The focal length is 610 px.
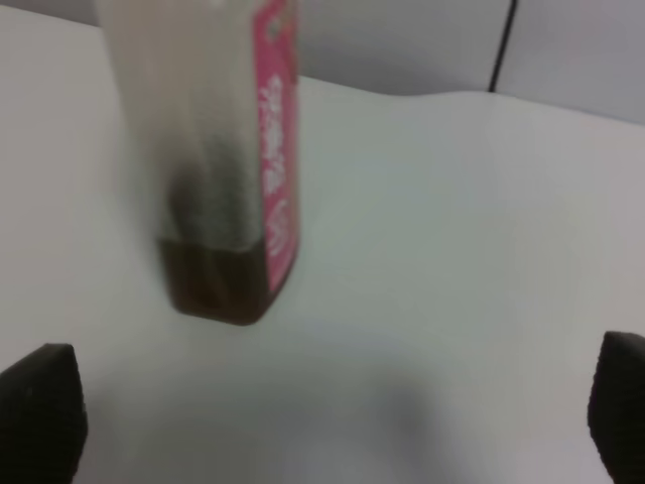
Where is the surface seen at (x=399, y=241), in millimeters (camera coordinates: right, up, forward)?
(31, 0, 258)

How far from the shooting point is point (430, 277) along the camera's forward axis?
243mm

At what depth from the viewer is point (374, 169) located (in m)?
0.294

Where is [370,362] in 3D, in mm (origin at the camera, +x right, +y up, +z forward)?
(16, -41, 211)

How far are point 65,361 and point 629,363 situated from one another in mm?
100

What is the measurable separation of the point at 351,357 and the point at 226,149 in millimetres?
86

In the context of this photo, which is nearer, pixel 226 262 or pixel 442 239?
pixel 226 262

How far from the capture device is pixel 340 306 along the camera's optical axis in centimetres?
23.1

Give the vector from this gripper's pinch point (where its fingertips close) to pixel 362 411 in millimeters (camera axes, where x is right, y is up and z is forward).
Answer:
(10, -24, 77)

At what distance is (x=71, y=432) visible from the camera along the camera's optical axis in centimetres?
11.3

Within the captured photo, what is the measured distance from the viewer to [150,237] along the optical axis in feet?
0.839

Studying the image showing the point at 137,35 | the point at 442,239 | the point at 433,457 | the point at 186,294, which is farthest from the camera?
the point at 442,239

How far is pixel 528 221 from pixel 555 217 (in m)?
0.013

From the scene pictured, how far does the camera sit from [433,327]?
224 millimetres

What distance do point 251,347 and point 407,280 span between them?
67mm

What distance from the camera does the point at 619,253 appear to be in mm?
258

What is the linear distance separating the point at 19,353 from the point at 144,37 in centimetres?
12.0

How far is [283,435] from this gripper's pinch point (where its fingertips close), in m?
0.077

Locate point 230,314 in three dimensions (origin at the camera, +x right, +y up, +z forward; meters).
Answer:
(-0.034, -0.026, 0.223)

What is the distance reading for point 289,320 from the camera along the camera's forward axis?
8.85 inches

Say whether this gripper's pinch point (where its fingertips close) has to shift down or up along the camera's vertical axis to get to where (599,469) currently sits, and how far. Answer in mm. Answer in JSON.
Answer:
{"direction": "down", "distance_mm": 39}

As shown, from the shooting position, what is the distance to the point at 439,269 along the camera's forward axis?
246 mm

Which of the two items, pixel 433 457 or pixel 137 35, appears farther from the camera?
pixel 433 457

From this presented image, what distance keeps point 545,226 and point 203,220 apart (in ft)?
0.506

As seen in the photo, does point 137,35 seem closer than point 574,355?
Yes

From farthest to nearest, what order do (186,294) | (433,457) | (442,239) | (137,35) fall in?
(442,239)
(186,294)
(433,457)
(137,35)

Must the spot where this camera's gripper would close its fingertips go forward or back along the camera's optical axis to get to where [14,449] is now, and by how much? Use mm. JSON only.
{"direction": "back", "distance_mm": 27}
